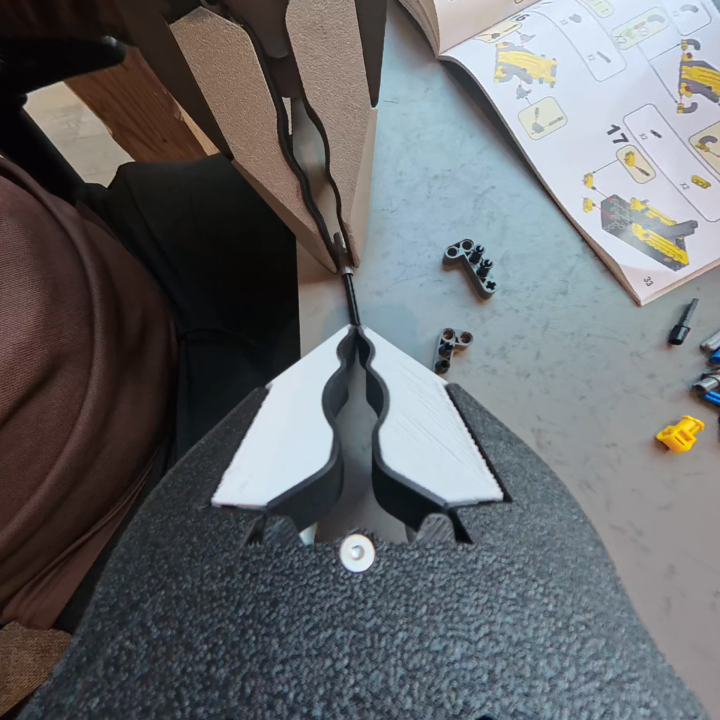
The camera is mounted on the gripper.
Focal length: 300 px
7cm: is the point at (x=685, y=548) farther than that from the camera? Yep
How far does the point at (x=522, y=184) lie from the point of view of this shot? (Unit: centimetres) ~16.2cm
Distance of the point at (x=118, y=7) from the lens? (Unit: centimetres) ~10.1cm
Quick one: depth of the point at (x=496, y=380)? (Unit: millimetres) ~144mm
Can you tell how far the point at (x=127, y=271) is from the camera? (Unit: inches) ~9.8in
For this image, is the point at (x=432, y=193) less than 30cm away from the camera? Yep
